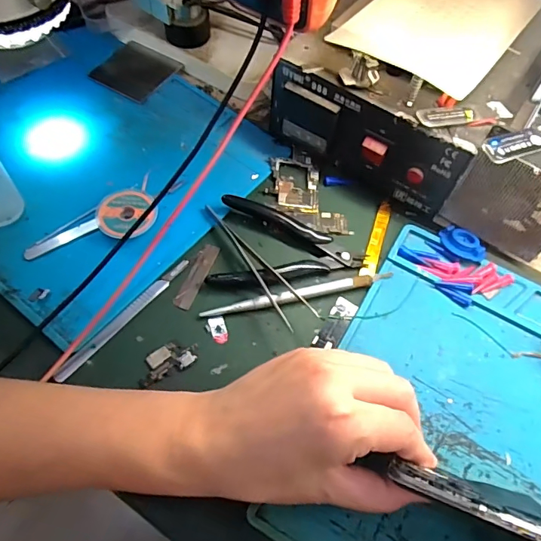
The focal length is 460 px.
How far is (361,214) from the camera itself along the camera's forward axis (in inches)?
14.95

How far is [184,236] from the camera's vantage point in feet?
1.17

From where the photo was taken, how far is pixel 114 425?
0.24 metres

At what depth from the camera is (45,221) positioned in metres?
0.36

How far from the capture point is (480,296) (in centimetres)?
34.4

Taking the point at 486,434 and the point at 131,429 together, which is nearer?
the point at 131,429

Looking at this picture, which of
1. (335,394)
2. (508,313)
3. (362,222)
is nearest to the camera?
(335,394)

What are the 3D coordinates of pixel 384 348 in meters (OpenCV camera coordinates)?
(0.079, 0.055, 0.322)

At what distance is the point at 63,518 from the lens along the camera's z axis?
1.07m

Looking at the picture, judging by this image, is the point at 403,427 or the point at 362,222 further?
the point at 362,222

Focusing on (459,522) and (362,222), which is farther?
(362,222)

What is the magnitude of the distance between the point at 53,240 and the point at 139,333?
100mm

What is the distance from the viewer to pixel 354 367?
24.4cm

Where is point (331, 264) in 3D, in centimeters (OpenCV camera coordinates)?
(4.7, -0.5, 35.3)

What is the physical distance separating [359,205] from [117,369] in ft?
0.74

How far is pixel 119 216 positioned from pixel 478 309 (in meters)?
0.28

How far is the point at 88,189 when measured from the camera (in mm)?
369

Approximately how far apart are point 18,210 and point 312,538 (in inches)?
12.04

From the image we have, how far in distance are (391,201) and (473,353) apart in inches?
5.41

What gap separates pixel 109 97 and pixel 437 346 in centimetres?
35.3

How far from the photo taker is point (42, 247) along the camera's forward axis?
1.120 ft

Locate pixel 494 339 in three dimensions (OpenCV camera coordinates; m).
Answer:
(0.161, 0.050, 0.331)

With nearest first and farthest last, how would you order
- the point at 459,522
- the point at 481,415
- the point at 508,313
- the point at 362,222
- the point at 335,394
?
the point at 335,394 < the point at 459,522 < the point at 481,415 < the point at 508,313 < the point at 362,222
